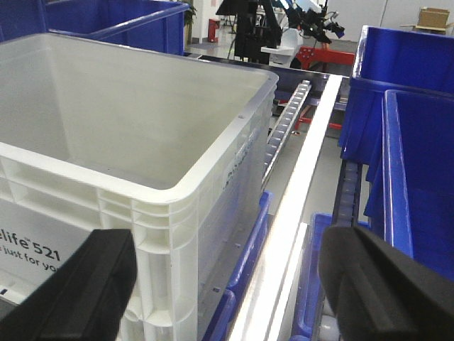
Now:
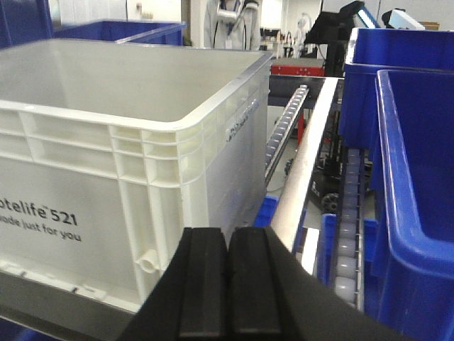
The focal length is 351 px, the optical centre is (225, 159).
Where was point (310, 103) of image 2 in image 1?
[311, 99]
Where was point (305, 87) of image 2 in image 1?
[307, 82]
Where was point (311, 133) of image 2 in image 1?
[310, 144]
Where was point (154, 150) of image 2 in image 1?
[144, 218]
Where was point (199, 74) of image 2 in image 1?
[199, 88]
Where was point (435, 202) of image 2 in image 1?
[428, 232]
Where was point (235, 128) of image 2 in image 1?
[232, 171]
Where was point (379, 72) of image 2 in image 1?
[386, 92]
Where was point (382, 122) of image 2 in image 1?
[386, 166]
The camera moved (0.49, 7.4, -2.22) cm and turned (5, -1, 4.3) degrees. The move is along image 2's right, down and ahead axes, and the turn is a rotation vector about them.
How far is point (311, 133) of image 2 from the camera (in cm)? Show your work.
Same point in image 1: (310, 144)
Lens distortion: small
Corrected for the turn = (310, 144) rotated by (-5, 1, -4.3) degrees = (316, 168)
Parallax in y = 168 - 133 = 35 px
Pixels from centre = 168 - 159 = 9 px
Depth = (focal length * move down - pixels from centre * move ahead) / parallax = (351 * 7.4 - 9 * (-2.22)) / 35 = (2597.4 - (-19.98)) / 35 = 2617.38 / 35 = 74.8 cm
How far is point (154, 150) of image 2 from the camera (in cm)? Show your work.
Same point in image 1: (144, 218)
Lens distortion: small
Corrected for the turn = (144, 218) rotated by (-5, 1, -4.3) degrees = (155, 256)
Parallax in y = 256 - 150 = 106 px
Pixels from centre = 256 - 159 = 97 px
Depth = (focal length * move down - pixels from centre * move ahead) / parallax = (351 * 7.4 - 97 * (-2.22)) / 106 = (2597.4 - (-215.34)) / 106 = 2812.74 / 106 = 26.5 cm
